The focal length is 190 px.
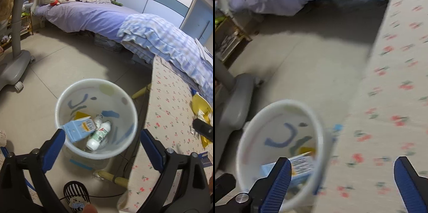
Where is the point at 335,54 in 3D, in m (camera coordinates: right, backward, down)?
(0.059, -0.798, -0.224)

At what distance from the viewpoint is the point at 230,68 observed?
148.8 centimetres

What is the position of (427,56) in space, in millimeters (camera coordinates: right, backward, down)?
(134, -211, -66)

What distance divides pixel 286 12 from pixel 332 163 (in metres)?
1.030

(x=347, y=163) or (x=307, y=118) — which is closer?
(x=347, y=163)

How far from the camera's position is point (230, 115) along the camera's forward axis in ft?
2.809

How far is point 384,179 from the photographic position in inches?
6.90

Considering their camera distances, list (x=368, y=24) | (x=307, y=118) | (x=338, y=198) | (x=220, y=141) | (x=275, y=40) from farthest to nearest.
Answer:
(x=275, y=40) → (x=220, y=141) → (x=368, y=24) → (x=307, y=118) → (x=338, y=198)

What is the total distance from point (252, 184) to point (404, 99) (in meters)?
0.287

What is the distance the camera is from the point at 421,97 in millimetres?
193

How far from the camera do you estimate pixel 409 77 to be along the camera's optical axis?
21.2 centimetres

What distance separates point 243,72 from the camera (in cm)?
127.7

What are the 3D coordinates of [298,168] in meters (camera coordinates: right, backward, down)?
(-0.046, -0.355, 0.119)

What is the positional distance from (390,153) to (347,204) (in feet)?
0.238

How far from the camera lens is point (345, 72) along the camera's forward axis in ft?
2.344

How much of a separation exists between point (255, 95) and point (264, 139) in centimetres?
69.0

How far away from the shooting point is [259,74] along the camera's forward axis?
109.8cm

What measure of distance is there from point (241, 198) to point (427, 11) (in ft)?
1.074

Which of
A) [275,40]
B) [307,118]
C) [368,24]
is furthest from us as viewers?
[275,40]

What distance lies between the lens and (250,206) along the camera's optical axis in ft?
0.240

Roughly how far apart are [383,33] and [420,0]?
0.102m

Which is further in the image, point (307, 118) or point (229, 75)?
point (229, 75)

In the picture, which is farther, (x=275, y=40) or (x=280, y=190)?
(x=275, y=40)
